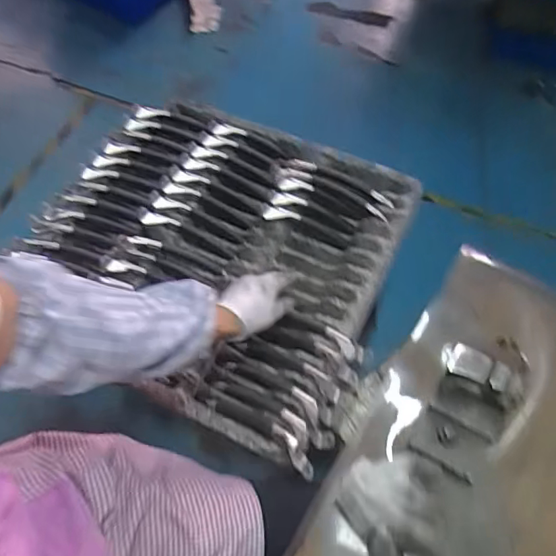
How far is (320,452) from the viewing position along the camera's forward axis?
2.368 feet

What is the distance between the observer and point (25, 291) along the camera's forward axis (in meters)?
0.44

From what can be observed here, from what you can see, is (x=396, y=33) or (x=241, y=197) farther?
(x=396, y=33)

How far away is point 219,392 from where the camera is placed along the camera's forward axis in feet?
2.64

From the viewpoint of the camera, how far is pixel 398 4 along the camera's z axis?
89.96 inches

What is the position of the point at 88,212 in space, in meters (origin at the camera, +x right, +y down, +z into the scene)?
(-0.338, -0.117, 0.948)

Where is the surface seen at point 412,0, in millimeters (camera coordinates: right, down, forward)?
(569, -1171, 2230)

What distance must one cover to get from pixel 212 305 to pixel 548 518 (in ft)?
1.26

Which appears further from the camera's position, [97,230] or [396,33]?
[396,33]

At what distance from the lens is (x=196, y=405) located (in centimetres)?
76.6

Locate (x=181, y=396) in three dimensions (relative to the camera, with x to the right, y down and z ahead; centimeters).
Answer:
(-14.1, 17.2, 77.3)

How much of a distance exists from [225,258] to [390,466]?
1.798ft

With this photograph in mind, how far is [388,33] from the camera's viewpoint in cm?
209.2

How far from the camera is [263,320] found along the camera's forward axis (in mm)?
639

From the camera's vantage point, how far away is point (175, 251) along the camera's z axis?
908 mm

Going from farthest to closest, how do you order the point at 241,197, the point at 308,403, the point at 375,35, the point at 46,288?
the point at 375,35 > the point at 241,197 > the point at 308,403 > the point at 46,288

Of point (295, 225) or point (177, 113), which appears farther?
point (177, 113)

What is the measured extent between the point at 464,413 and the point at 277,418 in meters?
0.32

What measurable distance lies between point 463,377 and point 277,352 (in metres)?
0.39

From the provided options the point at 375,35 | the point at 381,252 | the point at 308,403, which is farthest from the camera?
the point at 375,35

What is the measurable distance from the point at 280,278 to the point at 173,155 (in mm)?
438

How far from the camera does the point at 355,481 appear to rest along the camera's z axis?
434 mm

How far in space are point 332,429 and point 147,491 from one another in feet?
0.89
